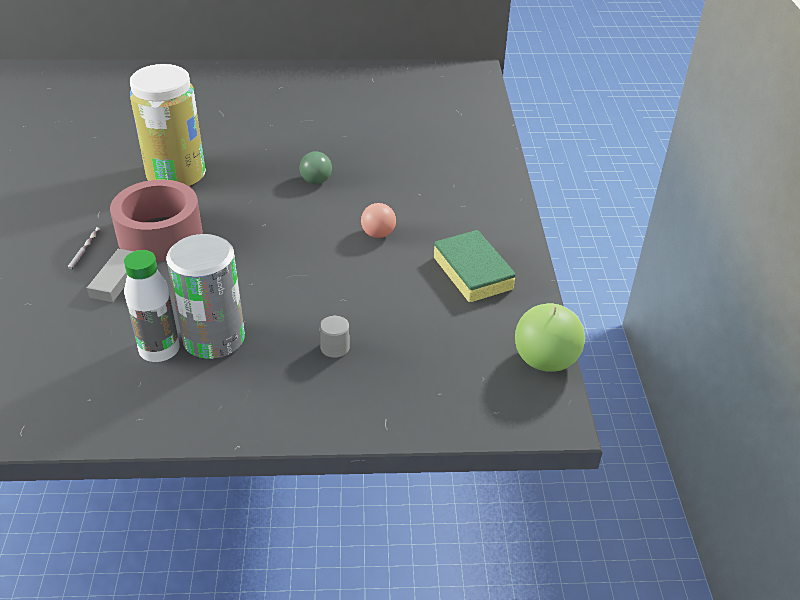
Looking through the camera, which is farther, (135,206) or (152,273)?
(135,206)

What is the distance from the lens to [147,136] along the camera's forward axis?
1.119 m

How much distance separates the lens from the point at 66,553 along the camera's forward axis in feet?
4.840

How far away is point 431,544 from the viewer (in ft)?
4.928

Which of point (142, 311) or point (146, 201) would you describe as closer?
point (142, 311)

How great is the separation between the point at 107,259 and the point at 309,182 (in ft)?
0.912

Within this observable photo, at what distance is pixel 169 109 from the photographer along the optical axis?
3.584ft

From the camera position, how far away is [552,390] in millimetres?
921

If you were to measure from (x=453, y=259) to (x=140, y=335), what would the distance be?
0.361 metres

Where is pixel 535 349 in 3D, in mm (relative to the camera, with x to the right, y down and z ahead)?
(137, 50, 904)

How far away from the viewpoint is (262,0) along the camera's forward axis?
1389 mm

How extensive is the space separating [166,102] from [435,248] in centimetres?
37.4

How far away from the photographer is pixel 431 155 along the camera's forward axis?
1.250 metres

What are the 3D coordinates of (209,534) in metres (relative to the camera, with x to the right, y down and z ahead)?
(-0.322, 0.396, 1.508)

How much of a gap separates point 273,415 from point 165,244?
0.937 ft

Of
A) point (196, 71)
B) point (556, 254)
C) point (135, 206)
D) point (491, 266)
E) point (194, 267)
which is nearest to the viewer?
point (194, 267)

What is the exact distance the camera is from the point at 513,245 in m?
1.101
